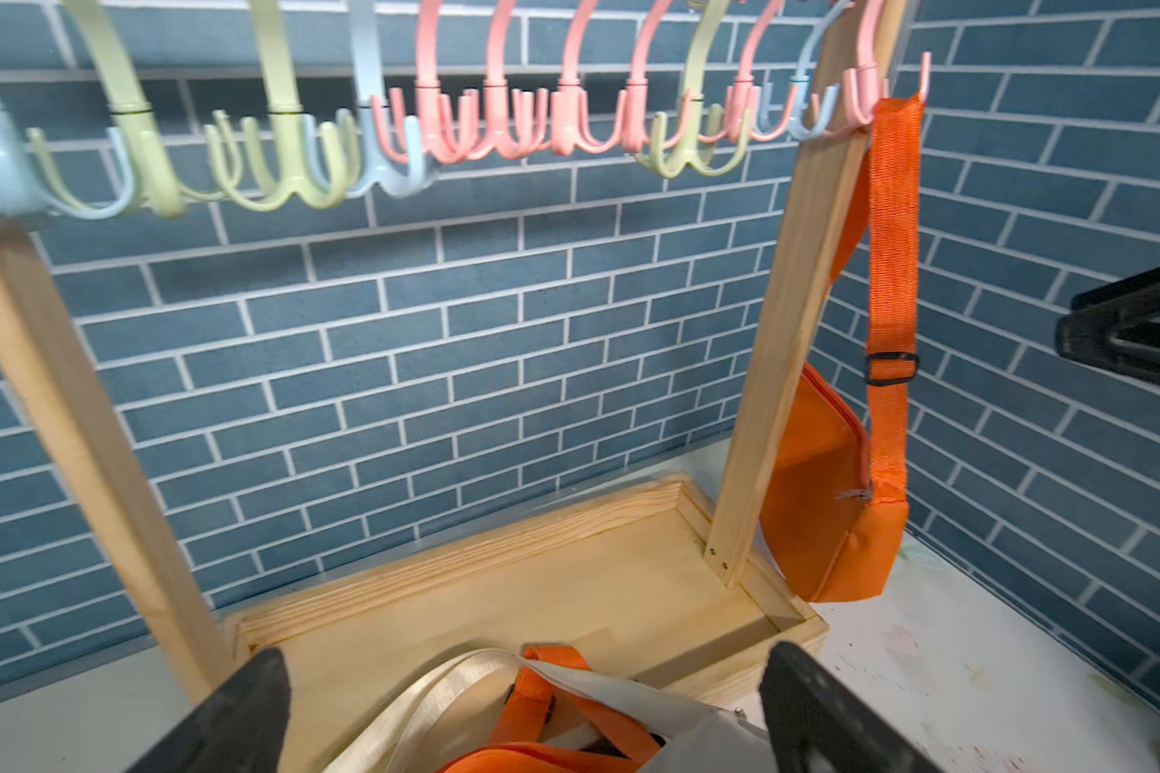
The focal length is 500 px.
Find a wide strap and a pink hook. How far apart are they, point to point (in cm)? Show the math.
Wide strap: at (894, 157), depth: about 29.8 cm
Pink hook: at (633, 113), depth: about 29.6 cm
Gap in the image plane: about 15.8 cm
Depth gap = 29.8 - 29.6 = 0.2 cm
Distance = sqrt(gap in the image plane^2 + depth gap^2) = sqrt(15.8^2 + 0.2^2) = 15.8 cm
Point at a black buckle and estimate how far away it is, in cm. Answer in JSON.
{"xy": [875, 357], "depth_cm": 32.9}
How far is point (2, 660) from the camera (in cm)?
49.9
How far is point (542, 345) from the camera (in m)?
0.612
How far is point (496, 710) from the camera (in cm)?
46.8
